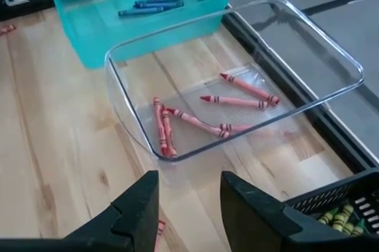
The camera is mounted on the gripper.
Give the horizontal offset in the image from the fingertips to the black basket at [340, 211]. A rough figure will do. Right 7in
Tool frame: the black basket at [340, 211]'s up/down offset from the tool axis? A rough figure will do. Down 5in
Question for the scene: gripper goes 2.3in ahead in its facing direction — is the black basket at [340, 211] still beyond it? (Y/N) Y
